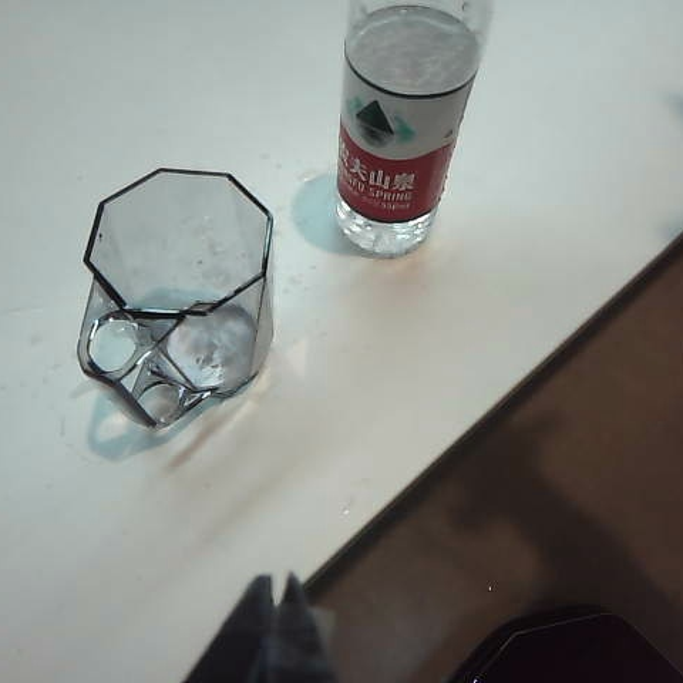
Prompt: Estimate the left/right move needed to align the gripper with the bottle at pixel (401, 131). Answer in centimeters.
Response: right: 3.8 centimeters

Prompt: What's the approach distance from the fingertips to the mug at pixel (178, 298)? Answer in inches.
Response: 11.0 inches

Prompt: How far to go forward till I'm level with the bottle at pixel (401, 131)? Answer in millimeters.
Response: 267 millimeters

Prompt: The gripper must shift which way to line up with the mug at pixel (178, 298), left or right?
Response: left

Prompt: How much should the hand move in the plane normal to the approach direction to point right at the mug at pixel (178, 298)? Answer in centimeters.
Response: left: 8.8 centimeters, down: 8.2 centimeters

